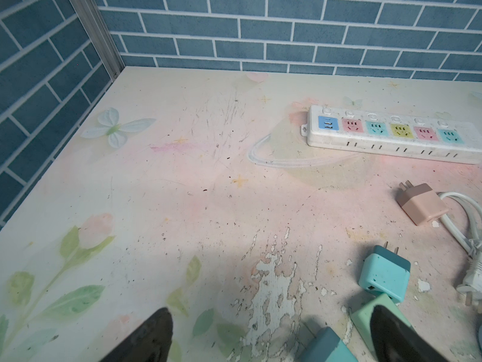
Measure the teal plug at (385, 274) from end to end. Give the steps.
Real size ≈ 4.5 cm
Opposite edges: (380, 294), (392, 252)
Apparent size = √((392 − 380)² + (294 − 252)²) = 44 px
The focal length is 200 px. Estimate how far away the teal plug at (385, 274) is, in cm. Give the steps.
Distance from the camera = focal length × real size / apparent size = 200 × 4.5 / 44 = 20.5 cm
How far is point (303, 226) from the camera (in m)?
0.268
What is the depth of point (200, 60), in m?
0.511
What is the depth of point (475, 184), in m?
0.325
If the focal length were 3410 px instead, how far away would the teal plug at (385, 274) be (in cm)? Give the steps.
Distance from the camera = focal length × real size / apparent size = 3410 × 4.5 / 44 = 348.8 cm
